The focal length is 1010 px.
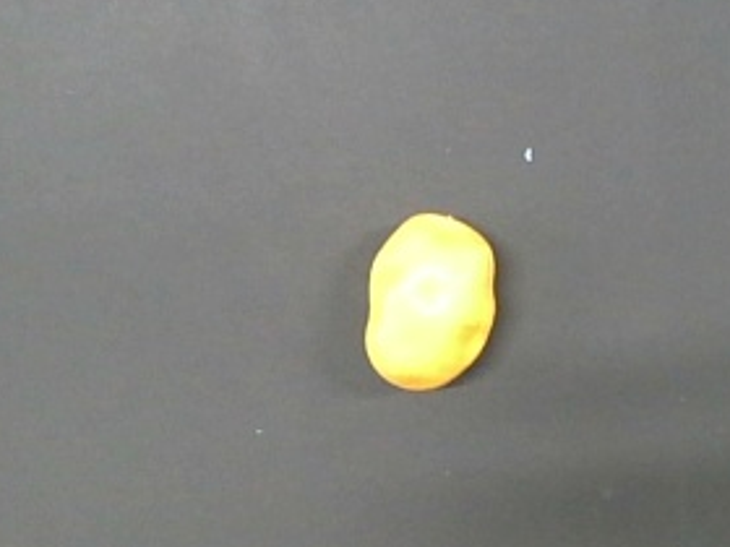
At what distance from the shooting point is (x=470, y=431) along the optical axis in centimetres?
57.6

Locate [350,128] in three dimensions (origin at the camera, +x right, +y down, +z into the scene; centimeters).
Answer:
(-0.7, -7.9, 55.8)

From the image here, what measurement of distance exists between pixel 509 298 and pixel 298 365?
0.412ft

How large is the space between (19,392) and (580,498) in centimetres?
32.7

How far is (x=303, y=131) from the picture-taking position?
560 mm

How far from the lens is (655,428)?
1.860 ft

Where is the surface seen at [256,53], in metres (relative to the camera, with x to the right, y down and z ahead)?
(-0.058, -0.120, 0.556)

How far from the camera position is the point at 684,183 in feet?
1.797

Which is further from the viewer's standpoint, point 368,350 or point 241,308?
point 241,308

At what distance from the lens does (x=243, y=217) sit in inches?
22.39

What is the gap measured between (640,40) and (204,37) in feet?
0.775

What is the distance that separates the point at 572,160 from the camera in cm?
55.1

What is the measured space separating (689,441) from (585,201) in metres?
0.151

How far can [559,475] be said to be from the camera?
1.886 ft

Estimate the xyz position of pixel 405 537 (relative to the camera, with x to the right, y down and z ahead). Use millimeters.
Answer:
(24, 154, 586)

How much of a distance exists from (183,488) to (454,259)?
21.3cm

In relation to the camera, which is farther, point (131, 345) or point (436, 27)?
point (131, 345)

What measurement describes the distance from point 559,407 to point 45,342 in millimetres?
294

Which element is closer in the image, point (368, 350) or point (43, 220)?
point (368, 350)

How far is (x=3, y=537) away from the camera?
60.4 cm

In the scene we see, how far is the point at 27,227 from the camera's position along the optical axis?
578mm
